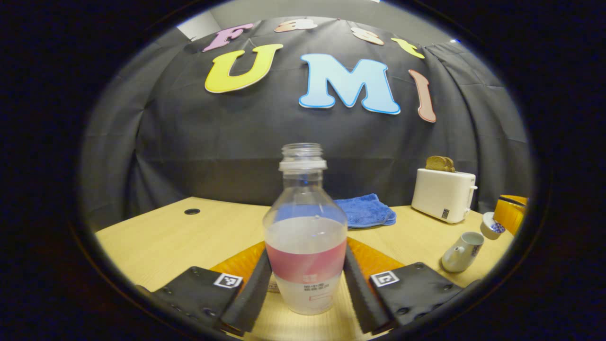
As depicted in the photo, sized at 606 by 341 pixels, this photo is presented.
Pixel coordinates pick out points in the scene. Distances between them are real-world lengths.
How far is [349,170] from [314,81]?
0.40 metres

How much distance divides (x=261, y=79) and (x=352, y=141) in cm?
44.7

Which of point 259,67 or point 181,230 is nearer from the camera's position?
point 181,230

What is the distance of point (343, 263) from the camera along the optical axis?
103 millimetres

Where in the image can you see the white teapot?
[462,254]

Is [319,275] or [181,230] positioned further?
[181,230]

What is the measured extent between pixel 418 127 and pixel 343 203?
18.89 inches

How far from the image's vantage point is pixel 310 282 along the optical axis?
87mm

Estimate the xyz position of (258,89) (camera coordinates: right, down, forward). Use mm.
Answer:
(-173, -367, 480)

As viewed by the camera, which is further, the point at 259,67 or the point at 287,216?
the point at 259,67

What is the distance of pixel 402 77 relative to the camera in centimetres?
44.2

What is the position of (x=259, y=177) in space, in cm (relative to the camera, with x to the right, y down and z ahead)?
(-15.4, 1.9, 51.7)

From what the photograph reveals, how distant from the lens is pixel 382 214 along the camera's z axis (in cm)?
37.9

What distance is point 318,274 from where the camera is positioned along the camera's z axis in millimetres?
87

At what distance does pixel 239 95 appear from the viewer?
0.49 m

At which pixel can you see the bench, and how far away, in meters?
(189, 236), 0.260 meters

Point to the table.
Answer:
[161, 241]

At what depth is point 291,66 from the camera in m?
0.46

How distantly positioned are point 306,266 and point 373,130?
0.53 m

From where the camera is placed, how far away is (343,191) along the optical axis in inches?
20.27
